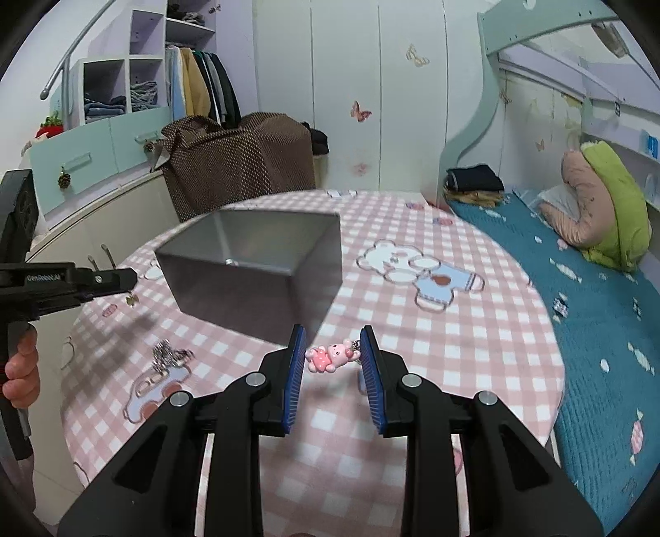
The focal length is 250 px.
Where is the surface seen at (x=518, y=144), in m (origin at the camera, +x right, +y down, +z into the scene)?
(1.194, -0.787, 1.135)

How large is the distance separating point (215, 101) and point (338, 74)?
70.4 cm

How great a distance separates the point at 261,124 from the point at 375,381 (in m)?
1.010

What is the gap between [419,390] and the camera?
0.226ft

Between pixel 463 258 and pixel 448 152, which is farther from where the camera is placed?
pixel 448 152

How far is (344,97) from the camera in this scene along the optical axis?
4.049ft

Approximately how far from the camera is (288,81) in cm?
121.0

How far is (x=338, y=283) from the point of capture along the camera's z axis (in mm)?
230

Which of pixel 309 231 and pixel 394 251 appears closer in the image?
pixel 309 231

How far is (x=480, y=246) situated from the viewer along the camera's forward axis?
0.936 ft

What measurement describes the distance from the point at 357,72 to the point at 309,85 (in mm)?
290

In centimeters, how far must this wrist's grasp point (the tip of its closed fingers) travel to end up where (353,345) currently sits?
1.2

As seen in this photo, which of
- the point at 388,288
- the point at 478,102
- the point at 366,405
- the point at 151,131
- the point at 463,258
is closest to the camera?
the point at 366,405

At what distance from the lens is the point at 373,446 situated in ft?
0.376

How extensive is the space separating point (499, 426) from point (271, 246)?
0.527 ft

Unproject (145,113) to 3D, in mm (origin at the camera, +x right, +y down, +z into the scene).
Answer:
(-788, -662, 718)

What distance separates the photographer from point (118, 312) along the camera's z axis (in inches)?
8.40

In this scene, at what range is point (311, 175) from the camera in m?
1.164

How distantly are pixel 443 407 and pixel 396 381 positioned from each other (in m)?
0.020

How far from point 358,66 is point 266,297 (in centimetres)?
152.3

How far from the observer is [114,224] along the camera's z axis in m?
0.630

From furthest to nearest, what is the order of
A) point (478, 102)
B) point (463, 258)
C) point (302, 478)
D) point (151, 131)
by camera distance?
point (478, 102), point (151, 131), point (463, 258), point (302, 478)

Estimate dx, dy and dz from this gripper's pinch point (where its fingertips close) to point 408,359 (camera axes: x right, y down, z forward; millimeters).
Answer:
(53, 26, 34)

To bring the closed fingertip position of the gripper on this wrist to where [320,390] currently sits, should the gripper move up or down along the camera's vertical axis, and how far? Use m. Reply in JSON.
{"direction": "down", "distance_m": 0.041}

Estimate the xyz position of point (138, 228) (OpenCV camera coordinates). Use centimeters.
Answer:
(-71.5, -15.1, 74.7)

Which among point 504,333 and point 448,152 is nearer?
point 504,333

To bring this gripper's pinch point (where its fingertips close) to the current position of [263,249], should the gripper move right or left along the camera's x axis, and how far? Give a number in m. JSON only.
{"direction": "left", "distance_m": 0.045}
